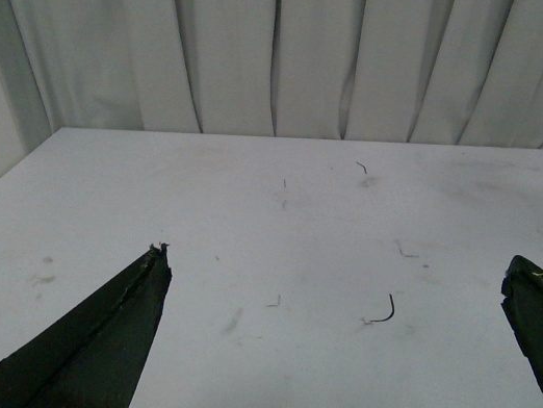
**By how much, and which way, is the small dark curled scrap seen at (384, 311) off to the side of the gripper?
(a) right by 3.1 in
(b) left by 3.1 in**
a

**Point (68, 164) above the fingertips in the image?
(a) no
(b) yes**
b

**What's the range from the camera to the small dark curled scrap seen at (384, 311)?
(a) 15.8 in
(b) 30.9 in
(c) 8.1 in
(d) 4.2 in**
a

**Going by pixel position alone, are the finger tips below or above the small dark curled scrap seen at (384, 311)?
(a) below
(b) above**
b

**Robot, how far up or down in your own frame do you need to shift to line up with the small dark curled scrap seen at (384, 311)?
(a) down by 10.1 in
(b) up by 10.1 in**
a

